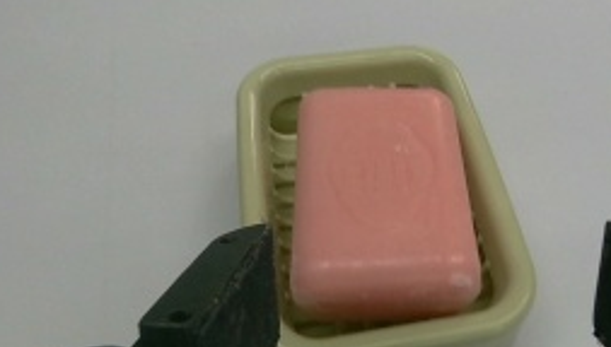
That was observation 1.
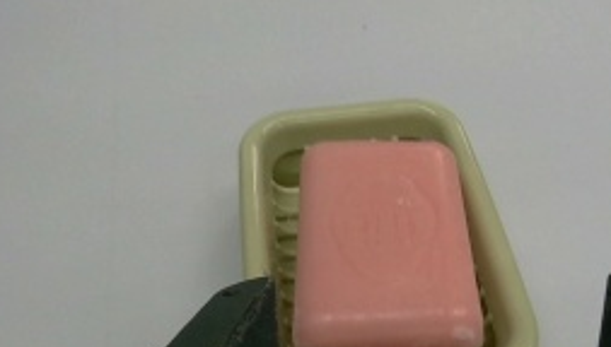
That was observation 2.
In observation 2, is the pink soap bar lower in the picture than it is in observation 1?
yes
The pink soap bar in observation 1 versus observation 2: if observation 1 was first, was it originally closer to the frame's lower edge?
no
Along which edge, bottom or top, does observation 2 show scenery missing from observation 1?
top
